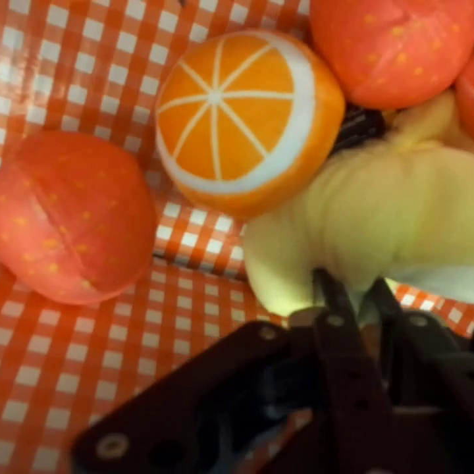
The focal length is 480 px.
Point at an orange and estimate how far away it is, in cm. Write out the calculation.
Pixel: (248, 126)
Opposite edges: (173, 182), (317, 57)
Span in pixels = sqrt((317 - 173)^2 + (182 - 57)^2) = 191 px
True span ≈ 5.6 cm
Depth = focal length * true span / span in pixels = 480 * 5.6 / 191 = 14.1 cm
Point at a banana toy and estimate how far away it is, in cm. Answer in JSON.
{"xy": [446, 211], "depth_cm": 14.5}
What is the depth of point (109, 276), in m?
0.142
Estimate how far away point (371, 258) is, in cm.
15.1
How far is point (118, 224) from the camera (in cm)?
14.0
